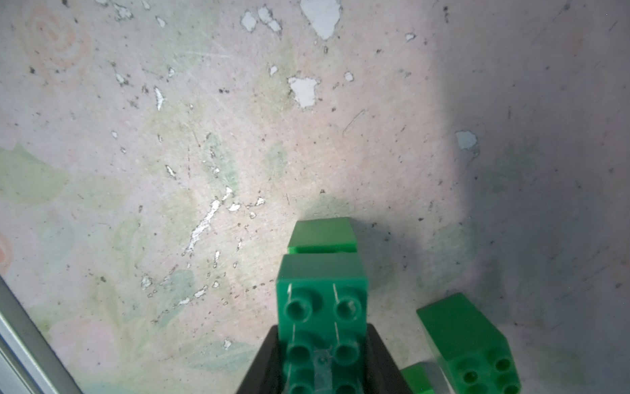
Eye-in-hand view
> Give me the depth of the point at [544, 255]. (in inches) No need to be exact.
6 in.
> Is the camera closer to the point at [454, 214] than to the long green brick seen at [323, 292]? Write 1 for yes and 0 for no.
0
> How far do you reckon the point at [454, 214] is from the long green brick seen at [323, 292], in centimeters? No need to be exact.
10 cm.
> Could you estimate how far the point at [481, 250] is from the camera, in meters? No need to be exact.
0.14 m.
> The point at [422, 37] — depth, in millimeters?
122 mm.
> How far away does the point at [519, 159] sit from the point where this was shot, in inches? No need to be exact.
5 in.
